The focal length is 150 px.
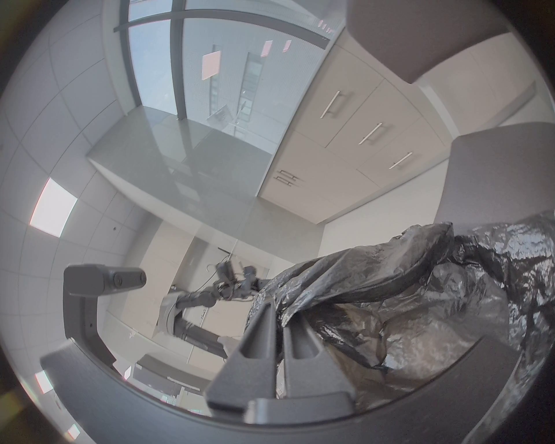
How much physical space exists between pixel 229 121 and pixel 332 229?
1.514m

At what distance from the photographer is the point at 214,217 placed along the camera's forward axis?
120.8 centimetres

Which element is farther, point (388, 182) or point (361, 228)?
point (361, 228)

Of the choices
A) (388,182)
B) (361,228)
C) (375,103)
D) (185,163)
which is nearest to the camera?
(375,103)

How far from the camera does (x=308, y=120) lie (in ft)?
2.050

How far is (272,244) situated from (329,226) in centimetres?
61.2

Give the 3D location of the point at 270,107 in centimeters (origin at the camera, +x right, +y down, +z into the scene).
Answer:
(-5.4, -93.5, 104.4)

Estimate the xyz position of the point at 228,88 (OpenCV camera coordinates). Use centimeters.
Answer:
(-42.8, -116.9, 100.5)

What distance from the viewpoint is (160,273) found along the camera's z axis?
2182 millimetres

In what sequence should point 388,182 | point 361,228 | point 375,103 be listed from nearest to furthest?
point 375,103
point 388,182
point 361,228

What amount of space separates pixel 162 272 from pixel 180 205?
1.945 metres

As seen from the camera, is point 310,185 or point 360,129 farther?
point 310,185

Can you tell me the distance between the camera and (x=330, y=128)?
62.4cm

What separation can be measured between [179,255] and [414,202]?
3.154 m

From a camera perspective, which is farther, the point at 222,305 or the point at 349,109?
the point at 222,305

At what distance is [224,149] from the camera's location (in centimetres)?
142.0

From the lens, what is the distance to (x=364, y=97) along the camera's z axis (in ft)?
1.434

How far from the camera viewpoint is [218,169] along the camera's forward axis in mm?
1333

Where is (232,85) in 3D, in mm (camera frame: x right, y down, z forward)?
(-383, -1159, 976)

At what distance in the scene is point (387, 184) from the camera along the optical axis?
2.530ft

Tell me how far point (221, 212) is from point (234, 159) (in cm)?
57.7

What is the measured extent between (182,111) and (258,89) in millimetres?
992

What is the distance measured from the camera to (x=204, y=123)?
4.711 feet
